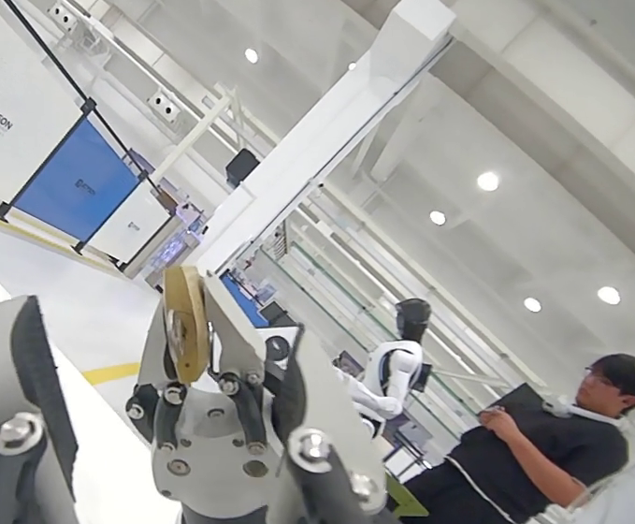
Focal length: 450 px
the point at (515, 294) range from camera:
6.57 meters.
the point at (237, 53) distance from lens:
6.53 meters.
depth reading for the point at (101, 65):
6.01 meters.
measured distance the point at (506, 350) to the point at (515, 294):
0.81 meters.
